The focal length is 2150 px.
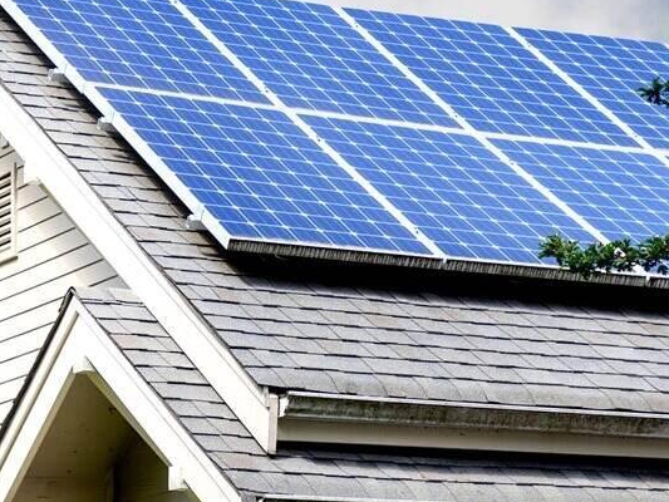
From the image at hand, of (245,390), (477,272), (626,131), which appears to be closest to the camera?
(245,390)

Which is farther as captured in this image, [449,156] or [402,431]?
[449,156]

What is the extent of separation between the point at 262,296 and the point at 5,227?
3918 mm

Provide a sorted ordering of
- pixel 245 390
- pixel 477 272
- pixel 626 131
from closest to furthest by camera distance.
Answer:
pixel 245 390 → pixel 477 272 → pixel 626 131

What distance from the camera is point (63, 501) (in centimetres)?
1448

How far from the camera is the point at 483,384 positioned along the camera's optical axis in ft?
42.8

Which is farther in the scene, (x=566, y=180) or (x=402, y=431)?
(x=566, y=180)

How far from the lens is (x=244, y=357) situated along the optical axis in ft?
40.8

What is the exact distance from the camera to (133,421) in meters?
12.8

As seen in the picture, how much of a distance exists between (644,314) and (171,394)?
4.32 metres

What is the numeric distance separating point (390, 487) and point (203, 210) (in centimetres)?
264

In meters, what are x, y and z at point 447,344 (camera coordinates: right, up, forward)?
(0.72, -0.60, 13.70)

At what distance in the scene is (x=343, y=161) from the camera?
15375 millimetres

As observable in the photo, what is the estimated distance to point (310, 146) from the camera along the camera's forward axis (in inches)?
608

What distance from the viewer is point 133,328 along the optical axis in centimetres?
1317

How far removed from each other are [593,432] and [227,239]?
8.48ft

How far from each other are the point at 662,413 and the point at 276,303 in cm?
252

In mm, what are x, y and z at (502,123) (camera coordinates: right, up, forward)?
(1346, 1019, 17178)

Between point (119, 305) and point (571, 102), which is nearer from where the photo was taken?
point (119, 305)

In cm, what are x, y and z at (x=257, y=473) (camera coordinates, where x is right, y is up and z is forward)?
(-42, -122, 1177)

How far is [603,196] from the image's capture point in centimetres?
1613

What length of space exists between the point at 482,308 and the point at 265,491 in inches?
137

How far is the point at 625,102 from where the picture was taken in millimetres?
18529
